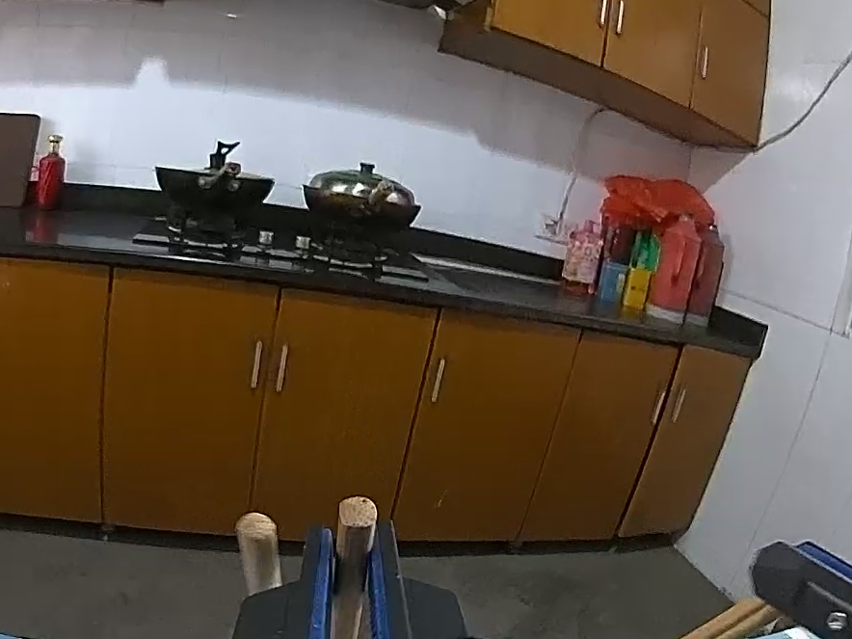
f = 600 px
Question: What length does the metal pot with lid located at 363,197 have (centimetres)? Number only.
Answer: 29.7

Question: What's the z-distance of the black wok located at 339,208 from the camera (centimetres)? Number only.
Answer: 147.6

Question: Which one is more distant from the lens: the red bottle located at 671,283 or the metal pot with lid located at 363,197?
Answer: red bottle

